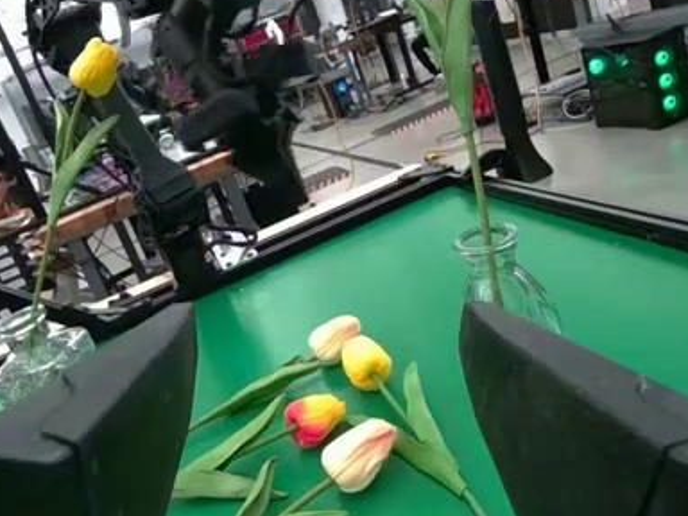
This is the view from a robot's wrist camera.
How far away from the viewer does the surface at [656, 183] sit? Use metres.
2.682
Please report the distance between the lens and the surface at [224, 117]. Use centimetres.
44.4
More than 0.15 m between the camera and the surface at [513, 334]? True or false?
false
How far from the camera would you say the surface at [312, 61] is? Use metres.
0.507
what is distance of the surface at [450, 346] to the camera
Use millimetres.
465
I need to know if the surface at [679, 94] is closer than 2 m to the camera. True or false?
false
